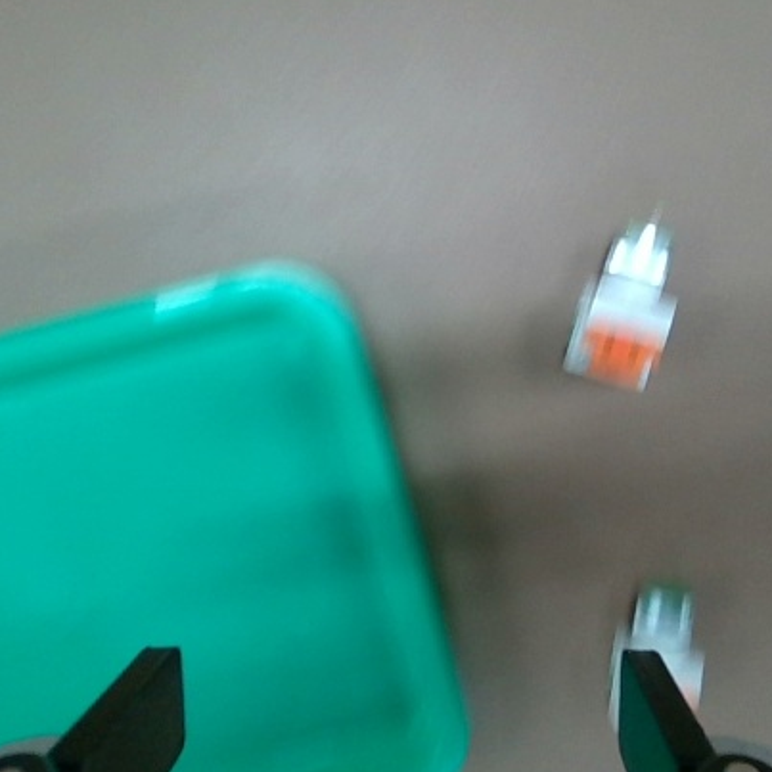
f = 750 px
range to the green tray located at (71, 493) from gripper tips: 252 mm
